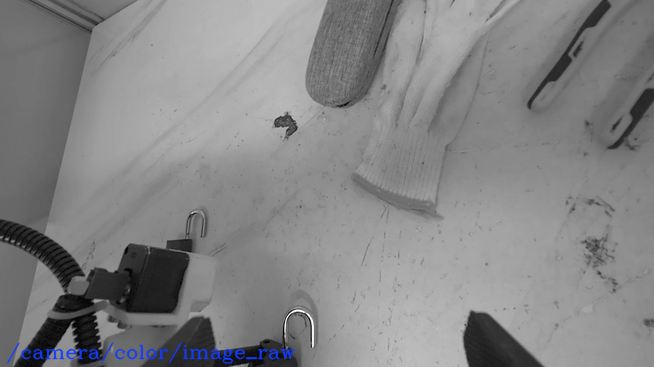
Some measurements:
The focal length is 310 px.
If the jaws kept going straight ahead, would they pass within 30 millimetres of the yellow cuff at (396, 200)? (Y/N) N
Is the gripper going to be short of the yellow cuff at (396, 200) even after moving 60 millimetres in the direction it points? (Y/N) Y
